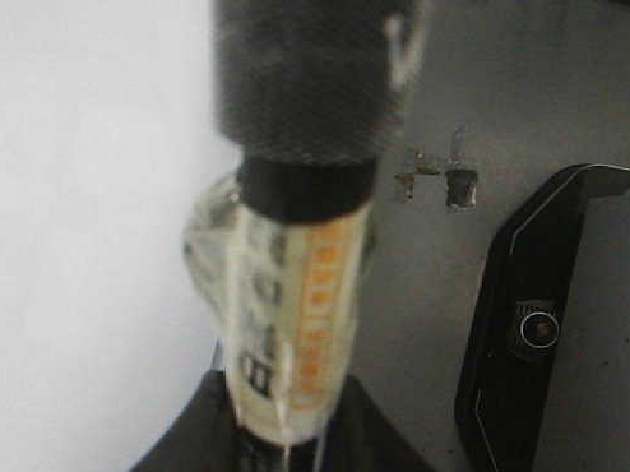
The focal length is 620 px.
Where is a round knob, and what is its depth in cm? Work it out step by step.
Location: (538, 331)
Opposite edges: (527, 317), (554, 344)
Size in pixels = √((554 - 527)² + (344 - 317)²) = 38 px
Real size ≈ 4.8 cm
Depth = focal length · real size / size in pixels = 620 · 4.8 / 38 = 78.3 cm
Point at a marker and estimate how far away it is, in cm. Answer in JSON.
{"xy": [288, 370], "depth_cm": 9.5}
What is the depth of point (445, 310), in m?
1.020
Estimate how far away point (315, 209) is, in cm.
7.6
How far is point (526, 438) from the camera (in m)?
0.865
